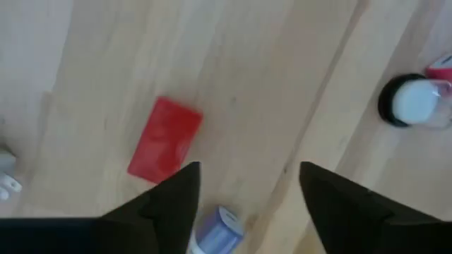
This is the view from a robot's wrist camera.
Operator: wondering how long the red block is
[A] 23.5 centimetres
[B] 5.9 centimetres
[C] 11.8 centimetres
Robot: [B]
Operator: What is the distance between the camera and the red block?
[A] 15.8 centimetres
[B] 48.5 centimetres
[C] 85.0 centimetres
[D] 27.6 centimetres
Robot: [A]
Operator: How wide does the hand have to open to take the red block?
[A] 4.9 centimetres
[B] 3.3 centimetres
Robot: [B]
